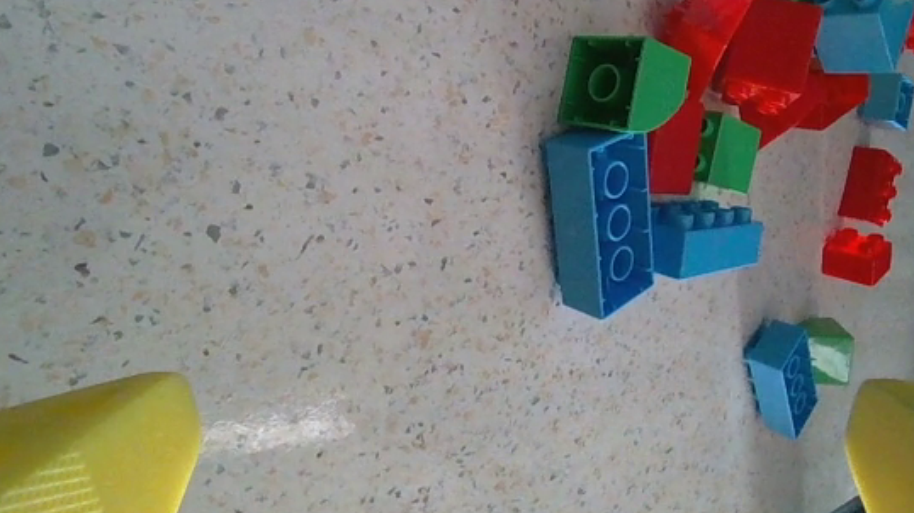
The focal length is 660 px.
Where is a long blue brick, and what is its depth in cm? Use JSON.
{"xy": [777, 354], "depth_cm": 35.7}
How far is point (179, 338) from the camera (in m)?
0.16
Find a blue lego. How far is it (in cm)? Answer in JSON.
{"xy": [600, 192], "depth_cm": 22.6}
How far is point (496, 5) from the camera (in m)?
0.21
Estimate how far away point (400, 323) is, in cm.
20.1
